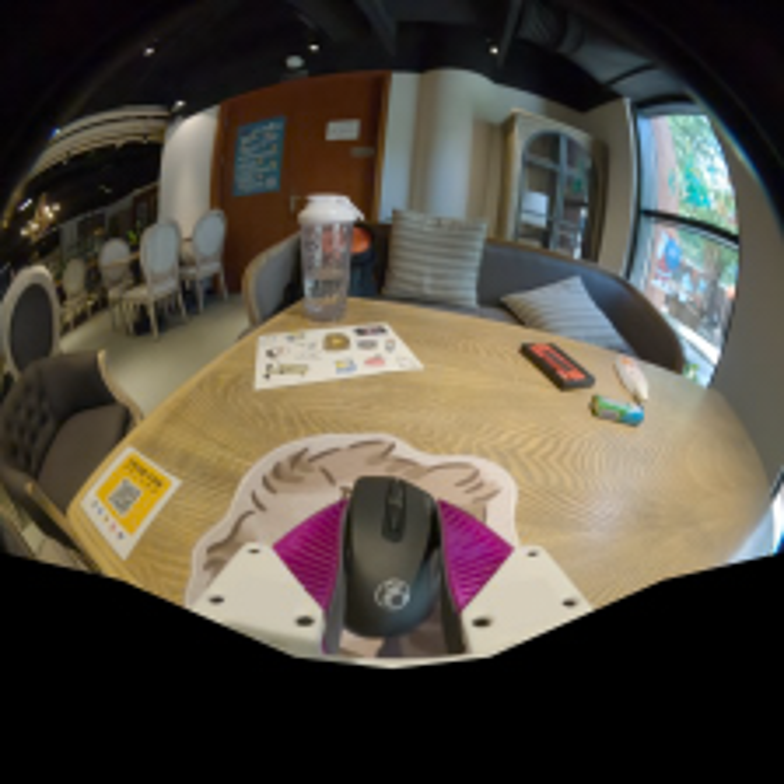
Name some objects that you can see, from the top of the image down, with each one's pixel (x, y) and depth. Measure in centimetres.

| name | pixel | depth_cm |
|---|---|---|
| clear plastic bottle | [327, 222] | 41.4 |
| white chair | [162, 243] | 171.1 |
| white chair | [201, 253] | 229.8 |
| striped gray pillow | [435, 260] | 124.4 |
| gray sofa | [271, 281] | 112.4 |
| striped gray pillow | [565, 309] | 112.4 |
| white sticker sheet | [344, 351] | 43.6 |
| green battery | [631, 414] | 32.7 |

